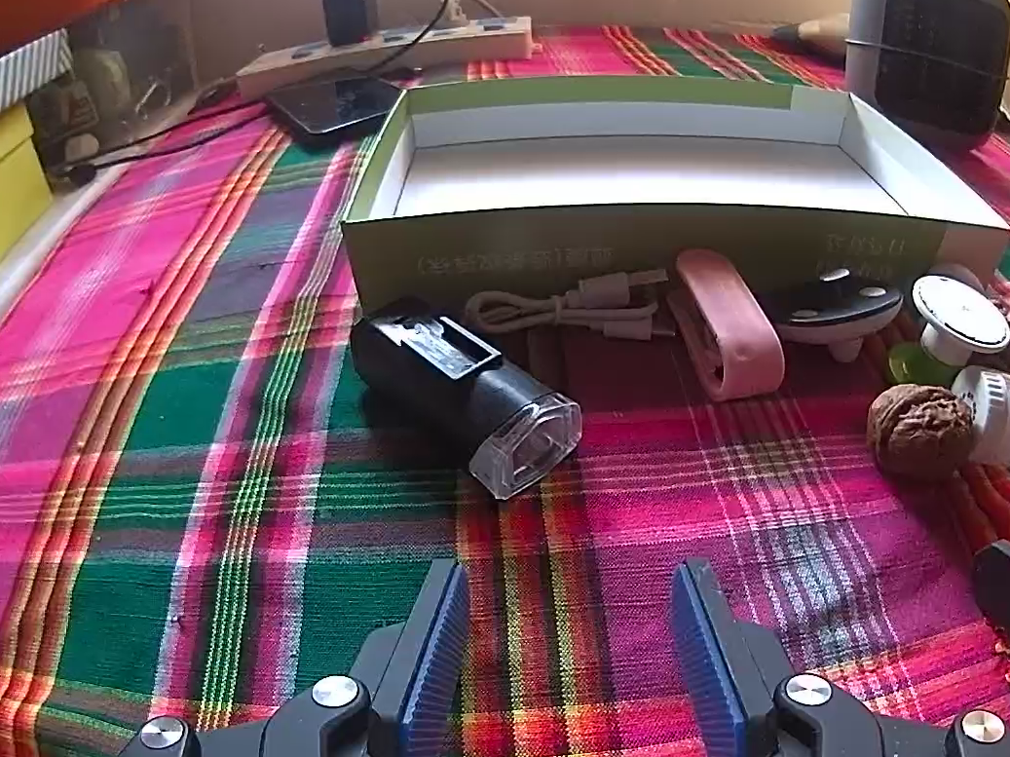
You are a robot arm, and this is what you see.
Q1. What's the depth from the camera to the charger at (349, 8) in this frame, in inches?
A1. About 15.0 inches.

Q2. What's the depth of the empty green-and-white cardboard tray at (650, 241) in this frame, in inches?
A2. About 6.9 inches.

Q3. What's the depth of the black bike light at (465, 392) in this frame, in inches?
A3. About 5.4 inches.

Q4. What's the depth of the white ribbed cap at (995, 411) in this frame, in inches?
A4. About 5.1 inches.

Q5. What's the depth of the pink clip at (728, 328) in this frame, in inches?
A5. About 6.0 inches.

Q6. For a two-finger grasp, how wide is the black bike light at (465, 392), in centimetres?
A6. About 2.5 centimetres.

